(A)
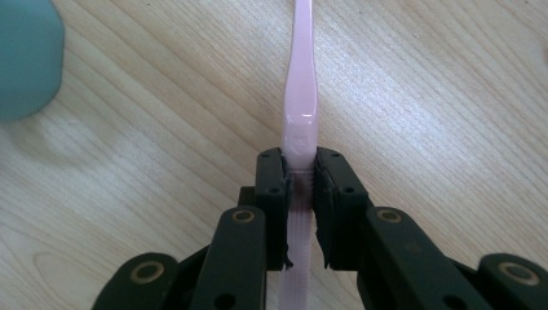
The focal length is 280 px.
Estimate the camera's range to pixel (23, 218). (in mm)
~147 mm
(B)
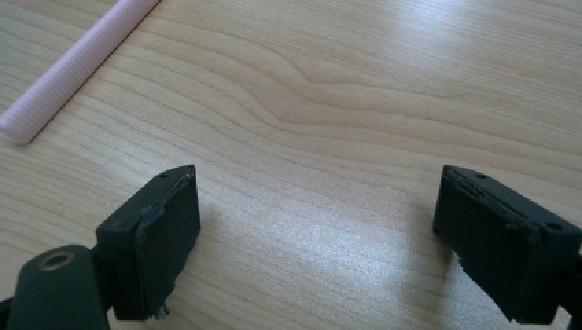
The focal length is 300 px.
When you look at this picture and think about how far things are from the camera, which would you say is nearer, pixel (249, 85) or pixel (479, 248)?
pixel (479, 248)
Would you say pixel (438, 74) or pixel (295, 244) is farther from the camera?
pixel (438, 74)
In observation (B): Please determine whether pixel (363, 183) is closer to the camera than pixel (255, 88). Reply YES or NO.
YES
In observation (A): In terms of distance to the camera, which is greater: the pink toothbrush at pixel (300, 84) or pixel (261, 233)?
the pink toothbrush at pixel (300, 84)
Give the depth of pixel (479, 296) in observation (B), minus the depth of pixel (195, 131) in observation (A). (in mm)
-41 mm
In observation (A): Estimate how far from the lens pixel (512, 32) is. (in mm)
~119 mm
